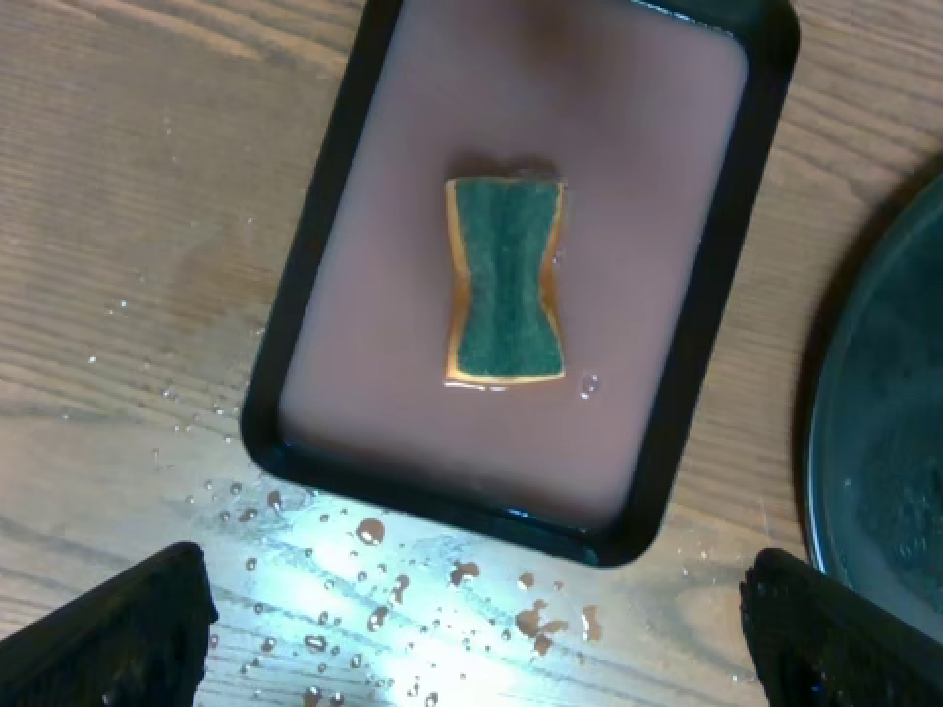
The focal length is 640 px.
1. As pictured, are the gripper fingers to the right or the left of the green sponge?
Left
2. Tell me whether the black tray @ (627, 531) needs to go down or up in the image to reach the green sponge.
Up
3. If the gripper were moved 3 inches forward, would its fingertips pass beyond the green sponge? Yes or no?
No
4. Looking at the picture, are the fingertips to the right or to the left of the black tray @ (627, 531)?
Left
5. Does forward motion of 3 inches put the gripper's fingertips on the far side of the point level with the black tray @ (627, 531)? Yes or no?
No
